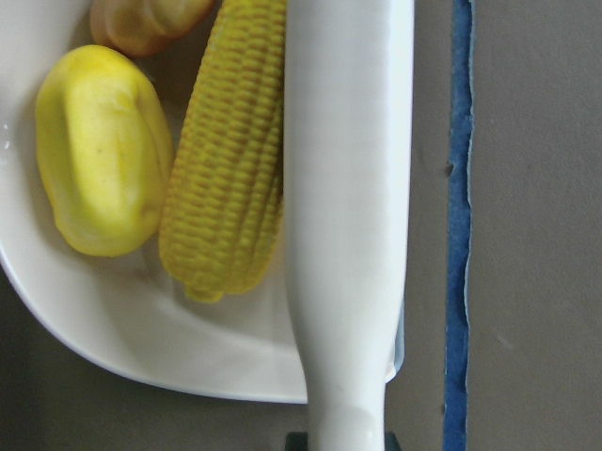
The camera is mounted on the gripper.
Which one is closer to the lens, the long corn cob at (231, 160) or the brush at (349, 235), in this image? brush
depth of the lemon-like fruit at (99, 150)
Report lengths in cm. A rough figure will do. 18
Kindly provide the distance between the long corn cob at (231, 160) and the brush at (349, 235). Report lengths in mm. 77
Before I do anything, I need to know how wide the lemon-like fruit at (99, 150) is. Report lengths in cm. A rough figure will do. 6
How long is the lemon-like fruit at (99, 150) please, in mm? 88
